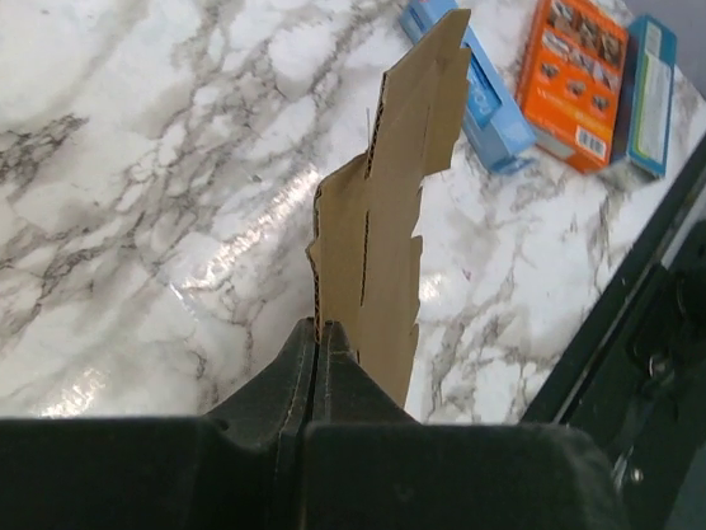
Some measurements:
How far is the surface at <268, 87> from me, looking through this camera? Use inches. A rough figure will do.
~15 inches.

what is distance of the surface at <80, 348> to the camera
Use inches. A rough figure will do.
~12 inches.

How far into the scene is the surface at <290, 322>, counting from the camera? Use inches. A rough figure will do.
~14 inches.

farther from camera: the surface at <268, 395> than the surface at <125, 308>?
No.

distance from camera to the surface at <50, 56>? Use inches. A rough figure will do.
~13 inches.

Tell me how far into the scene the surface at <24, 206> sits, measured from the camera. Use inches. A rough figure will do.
~12 inches.

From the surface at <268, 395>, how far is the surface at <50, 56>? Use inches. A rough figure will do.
~14 inches.

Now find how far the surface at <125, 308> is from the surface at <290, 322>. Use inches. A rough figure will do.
~4 inches.

